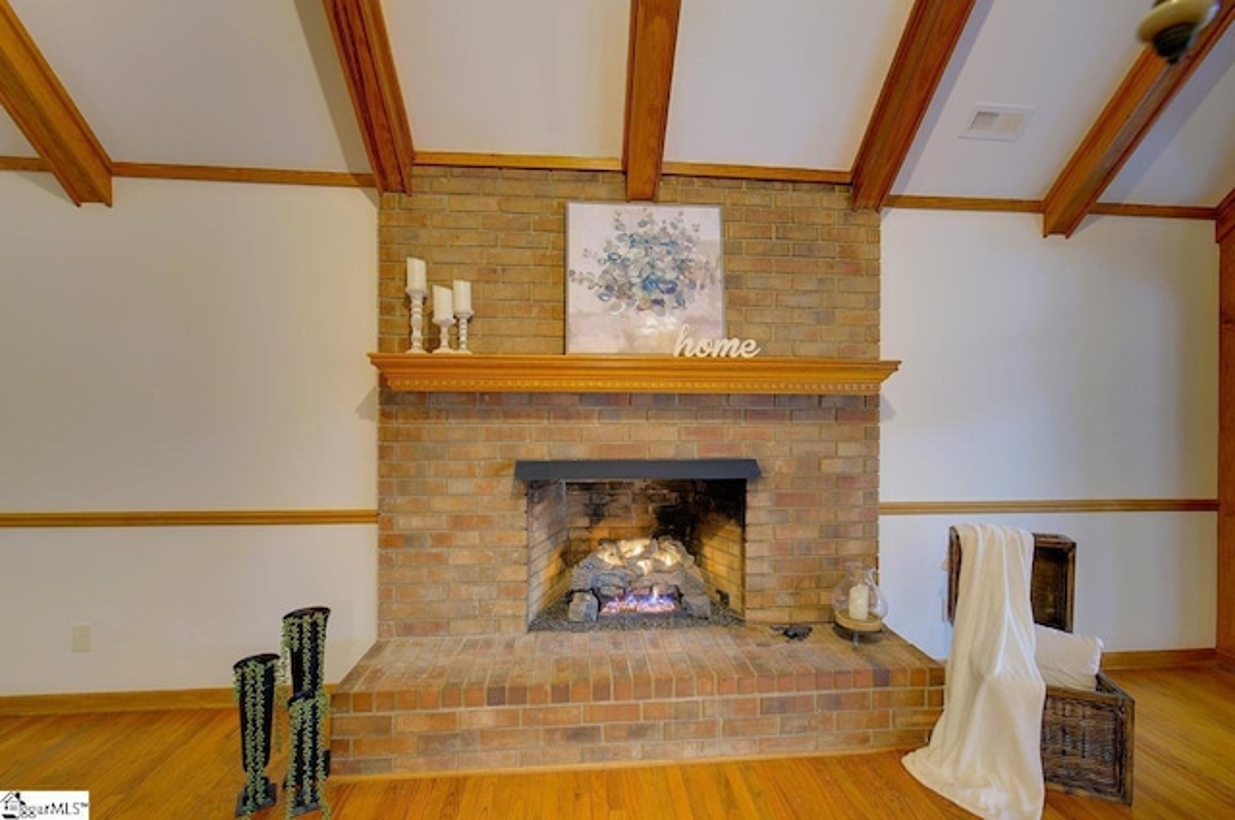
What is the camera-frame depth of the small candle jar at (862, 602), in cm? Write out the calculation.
Edges: (856, 561), (856, 643)
True size across the view ≈ 35.4 cm
Size in pixels = 643 - 561 = 82 px
Focal length ≈ 510 px
Depth = focal length × true size / size in pixels = 510 × 35.4 / 82 = 220.2 cm
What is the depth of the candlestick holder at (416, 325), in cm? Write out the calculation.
Edges: (416, 290), (414, 353)
True size across the view ≈ 26.7 cm
Size in pixels = √((416 - 414)² + (353 - 290)²) = 63 px
Depth = focal length × true size / size in pixels = 510 × 26.7 / 63 = 216.1 cm
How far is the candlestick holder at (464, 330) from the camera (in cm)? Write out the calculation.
Edges: (464, 312), (464, 353)
True size across the view ≈ 17.2 cm
Size in pixels = 353 - 312 = 41 px
Depth = focal length × true size / size in pixels = 510 × 17.2 / 41 = 214.0 cm
